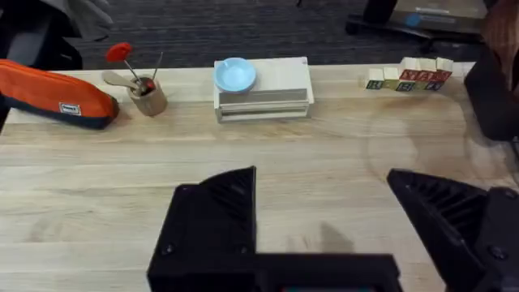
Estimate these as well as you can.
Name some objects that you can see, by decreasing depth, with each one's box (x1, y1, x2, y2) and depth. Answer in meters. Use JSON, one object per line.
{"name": "wooden alphabet block", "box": [396, 80, 415, 92], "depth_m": 0.607}
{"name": "wooden alphabet block", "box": [424, 81, 444, 91], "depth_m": 0.604}
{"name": "wooden alphabet block", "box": [414, 80, 431, 90], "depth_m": 0.603}
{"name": "wooden alphabet block", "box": [366, 68, 384, 90], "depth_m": 0.599}
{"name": "wooden alphabet block", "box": [383, 67, 400, 90], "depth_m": 0.596}
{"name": "wooden cup", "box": [127, 75, 168, 117], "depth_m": 0.572}
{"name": "wooden alphabet block", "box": [417, 58, 436, 81], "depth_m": 0.571}
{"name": "wooden alphabet block", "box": [434, 58, 453, 82], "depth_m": 0.570}
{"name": "wooden alphabet block", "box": [399, 57, 420, 80], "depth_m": 0.569}
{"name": "white box", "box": [214, 57, 315, 122], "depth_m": 0.561}
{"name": "light blue bowl", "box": [213, 58, 256, 93], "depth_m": 0.559}
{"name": "orange pencil case", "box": [0, 59, 118, 129], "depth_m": 0.542}
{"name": "red spatula", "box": [105, 42, 143, 85], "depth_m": 0.528}
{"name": "wooden spoon", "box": [101, 71, 139, 91], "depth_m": 0.525}
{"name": "black container", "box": [465, 45, 519, 141], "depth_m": 0.500}

